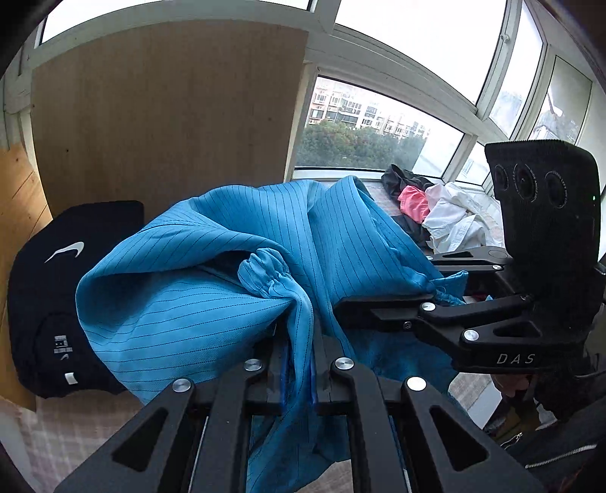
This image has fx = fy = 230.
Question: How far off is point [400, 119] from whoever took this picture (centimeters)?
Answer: 66.5 centimeters

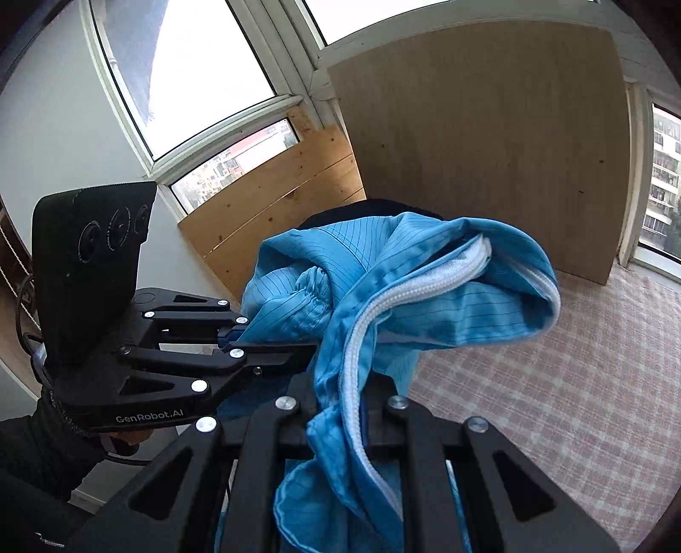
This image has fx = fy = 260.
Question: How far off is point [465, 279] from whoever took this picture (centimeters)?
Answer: 9.1 centimeters

